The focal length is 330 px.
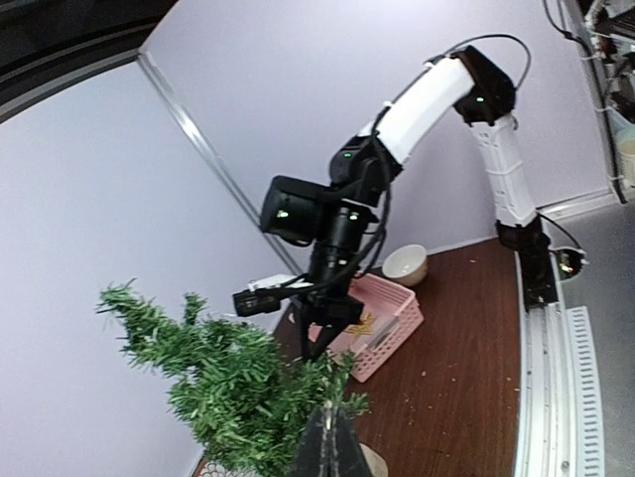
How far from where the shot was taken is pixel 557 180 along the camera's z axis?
2.156 ft

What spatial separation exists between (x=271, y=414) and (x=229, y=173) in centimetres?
86.0

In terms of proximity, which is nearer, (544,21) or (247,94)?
(544,21)

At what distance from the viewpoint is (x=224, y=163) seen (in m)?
1.008

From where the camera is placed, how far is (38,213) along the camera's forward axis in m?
0.563

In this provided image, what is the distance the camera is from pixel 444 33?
56.3cm

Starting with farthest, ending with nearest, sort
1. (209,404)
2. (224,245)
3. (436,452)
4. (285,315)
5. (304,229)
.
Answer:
(285,315) > (224,245) > (436,452) > (304,229) > (209,404)

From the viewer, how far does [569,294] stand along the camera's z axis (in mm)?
501

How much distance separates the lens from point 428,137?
0.719m

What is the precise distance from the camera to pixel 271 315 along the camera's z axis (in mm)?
1036

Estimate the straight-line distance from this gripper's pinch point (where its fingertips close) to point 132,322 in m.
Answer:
0.234

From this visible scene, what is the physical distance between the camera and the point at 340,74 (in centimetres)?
70.6

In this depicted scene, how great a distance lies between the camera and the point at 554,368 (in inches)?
16.63

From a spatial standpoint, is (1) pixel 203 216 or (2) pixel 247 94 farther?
(1) pixel 203 216

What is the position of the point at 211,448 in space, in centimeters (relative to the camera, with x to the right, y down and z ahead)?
(-12.2, 21.4, 30.0)

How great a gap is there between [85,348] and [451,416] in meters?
0.756

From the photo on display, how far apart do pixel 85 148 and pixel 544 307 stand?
1095mm

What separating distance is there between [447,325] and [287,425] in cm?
44.3

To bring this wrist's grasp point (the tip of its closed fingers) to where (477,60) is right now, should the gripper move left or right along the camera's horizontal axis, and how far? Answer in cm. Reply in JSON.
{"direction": "right", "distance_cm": 20.5}

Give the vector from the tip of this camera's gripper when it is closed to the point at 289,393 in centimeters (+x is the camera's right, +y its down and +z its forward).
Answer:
(-3.9, 9.5, 22.6)

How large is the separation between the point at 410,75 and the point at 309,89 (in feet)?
0.824

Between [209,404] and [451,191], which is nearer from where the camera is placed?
[209,404]

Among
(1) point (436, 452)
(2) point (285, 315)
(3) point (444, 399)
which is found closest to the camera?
(1) point (436, 452)

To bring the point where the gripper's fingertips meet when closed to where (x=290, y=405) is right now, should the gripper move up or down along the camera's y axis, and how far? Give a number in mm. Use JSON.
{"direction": "down", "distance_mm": 104}

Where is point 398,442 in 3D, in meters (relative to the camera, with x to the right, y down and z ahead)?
(0.122, 0.327, 0.491)

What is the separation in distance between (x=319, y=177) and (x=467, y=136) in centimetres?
41.3

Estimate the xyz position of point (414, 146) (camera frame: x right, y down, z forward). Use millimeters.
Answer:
(110, -127, 394)
